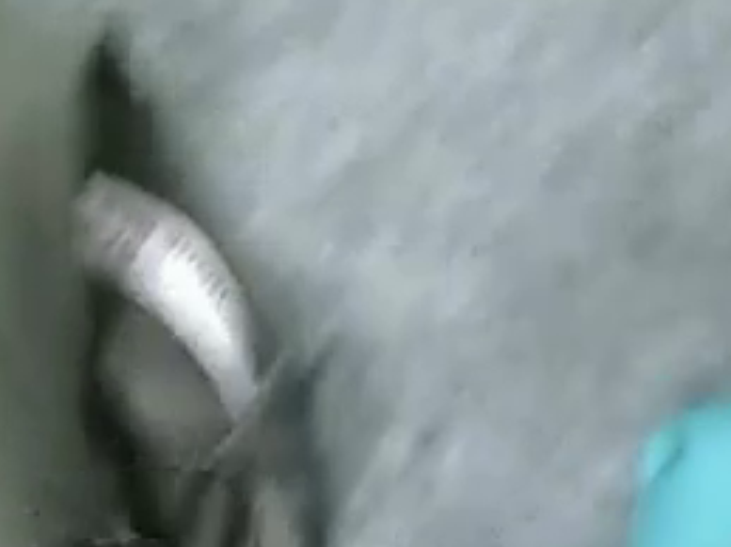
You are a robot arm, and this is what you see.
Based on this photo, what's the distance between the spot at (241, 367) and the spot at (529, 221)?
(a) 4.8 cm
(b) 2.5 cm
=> a
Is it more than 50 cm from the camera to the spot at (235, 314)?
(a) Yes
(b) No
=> b
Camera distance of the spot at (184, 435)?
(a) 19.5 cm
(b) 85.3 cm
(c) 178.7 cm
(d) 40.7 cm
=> a
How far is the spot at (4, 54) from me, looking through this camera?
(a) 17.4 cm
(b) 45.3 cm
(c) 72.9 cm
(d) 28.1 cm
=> a
